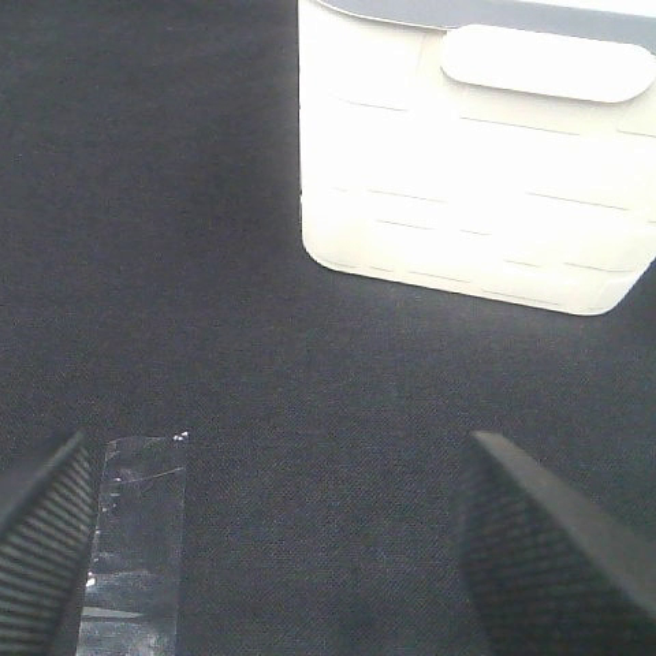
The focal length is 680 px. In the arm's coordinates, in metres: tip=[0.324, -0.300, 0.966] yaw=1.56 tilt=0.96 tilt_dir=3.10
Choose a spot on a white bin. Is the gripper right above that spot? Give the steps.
White bin: pixel (480, 179)
Spot straight below the gripper: below the image
Offset right in the image: about 0.118 m
Offset up in the image: about 0.209 m
Image right, in the arm's axes = (cos(yaw), sin(yaw)) = (cos(1.56), sin(1.56)) = (0.011, 1.000)
Image up, in the arm's axes = (-sin(yaw), cos(yaw)) = (-1.000, 0.011)
Move = offset right * image right + offset up * image up = 0.118 * (0.011, 1.000) + 0.209 * (-1.000, 0.011) = (-0.208, 0.120) m
Target = tip + move = (0.324, -0.300) + (-0.208, 0.120) = (0.116, -0.180) m
Distance to move = sqrt((-0.208)^2 + 0.120^2) = 0.240 m
Lined up (within 0.02 m)? 0.240 >= 0.02, so no
